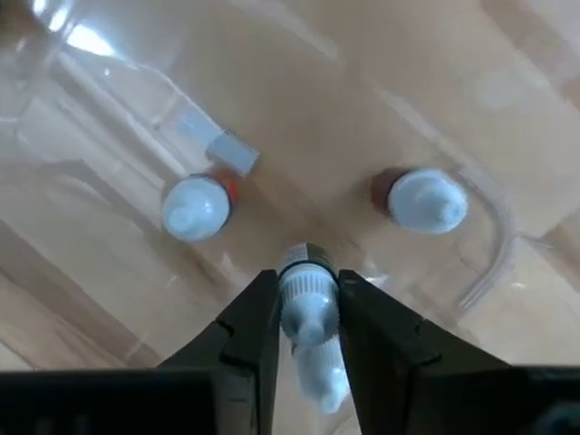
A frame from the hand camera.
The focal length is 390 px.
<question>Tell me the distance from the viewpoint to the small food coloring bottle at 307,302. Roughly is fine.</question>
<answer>roughly 0.10 m</answer>
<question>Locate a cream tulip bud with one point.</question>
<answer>can't see any cream tulip bud</answer>
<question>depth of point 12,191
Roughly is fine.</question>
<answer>roughly 0.15 m</answer>
